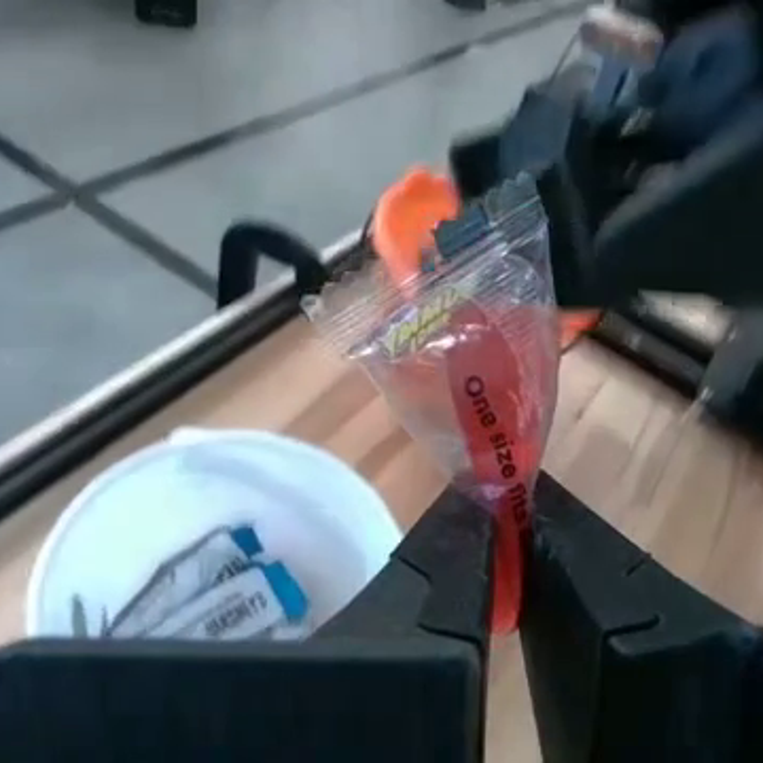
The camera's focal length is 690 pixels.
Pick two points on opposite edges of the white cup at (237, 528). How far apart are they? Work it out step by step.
Actual size ≈ 13.8 cm
Edge pixels: (48, 536), (395, 523)
Apparent size = √((395 − 48)² + (536 − 523)²) = 347 px
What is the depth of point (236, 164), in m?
2.30
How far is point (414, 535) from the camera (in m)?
0.08
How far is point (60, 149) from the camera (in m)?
2.13
